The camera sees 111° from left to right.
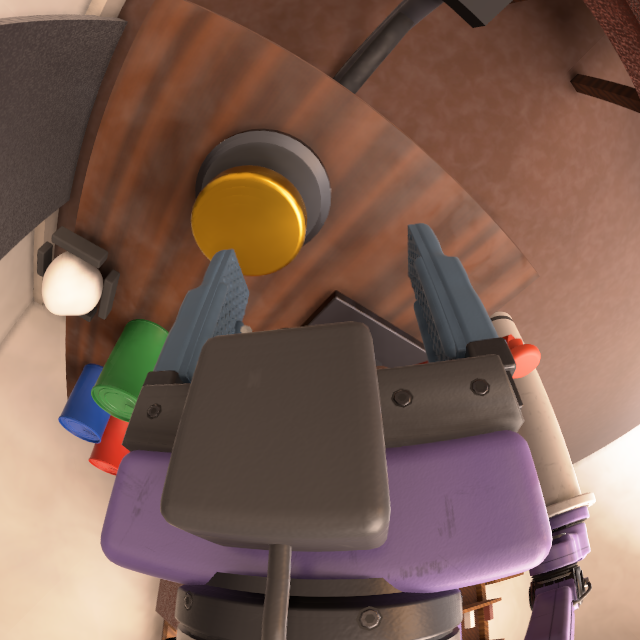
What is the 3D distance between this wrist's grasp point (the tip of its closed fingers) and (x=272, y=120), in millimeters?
122

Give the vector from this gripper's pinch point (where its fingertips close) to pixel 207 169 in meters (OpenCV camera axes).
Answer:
(-0.081, -0.078, 0.054)

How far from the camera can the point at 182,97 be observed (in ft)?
0.600

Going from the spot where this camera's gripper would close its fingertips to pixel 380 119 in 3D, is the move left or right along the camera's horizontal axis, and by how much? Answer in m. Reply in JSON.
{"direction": "right", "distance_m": 0.040}

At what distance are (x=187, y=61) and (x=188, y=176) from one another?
0.296 ft

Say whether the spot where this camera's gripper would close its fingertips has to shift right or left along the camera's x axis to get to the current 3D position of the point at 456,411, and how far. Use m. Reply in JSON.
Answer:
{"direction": "right", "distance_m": 0.027}

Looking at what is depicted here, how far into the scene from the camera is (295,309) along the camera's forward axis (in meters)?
0.318

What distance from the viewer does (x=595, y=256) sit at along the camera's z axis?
112.5 centimetres

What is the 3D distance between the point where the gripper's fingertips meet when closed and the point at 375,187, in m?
0.111

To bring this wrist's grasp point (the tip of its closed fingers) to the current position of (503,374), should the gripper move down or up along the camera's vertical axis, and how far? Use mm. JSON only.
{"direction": "down", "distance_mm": 41}

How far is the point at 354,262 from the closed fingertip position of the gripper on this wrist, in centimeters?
12.8

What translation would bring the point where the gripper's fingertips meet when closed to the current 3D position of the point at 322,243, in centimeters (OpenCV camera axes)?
(0.1, -3.4, 11.2)

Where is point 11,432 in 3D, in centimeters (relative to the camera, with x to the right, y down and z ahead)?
(-130.6, 47.6, 91.0)

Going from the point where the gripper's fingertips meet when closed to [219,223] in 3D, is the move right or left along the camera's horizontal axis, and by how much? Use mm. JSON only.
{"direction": "left", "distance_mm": 63}

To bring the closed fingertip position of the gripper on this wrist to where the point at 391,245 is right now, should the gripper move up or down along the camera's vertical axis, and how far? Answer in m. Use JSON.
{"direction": "up", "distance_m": 0.033}

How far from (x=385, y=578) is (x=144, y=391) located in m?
0.074

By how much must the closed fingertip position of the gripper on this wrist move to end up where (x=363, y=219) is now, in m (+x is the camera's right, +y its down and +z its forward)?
(0.033, -0.050, 0.095)

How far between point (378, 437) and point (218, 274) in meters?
0.113

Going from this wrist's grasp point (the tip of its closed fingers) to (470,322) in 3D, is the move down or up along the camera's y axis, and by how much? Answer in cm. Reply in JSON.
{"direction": "down", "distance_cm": 2.9}

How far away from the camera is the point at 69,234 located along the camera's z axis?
240 millimetres
